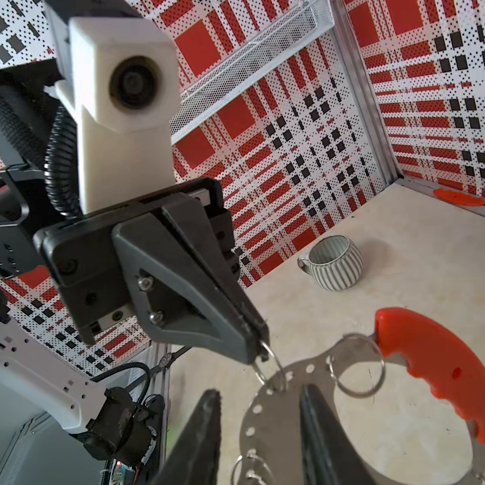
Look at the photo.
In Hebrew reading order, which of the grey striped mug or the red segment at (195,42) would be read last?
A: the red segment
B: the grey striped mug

A

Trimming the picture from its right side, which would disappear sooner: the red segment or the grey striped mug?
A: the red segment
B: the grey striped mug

B

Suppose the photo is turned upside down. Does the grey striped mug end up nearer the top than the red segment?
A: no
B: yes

B

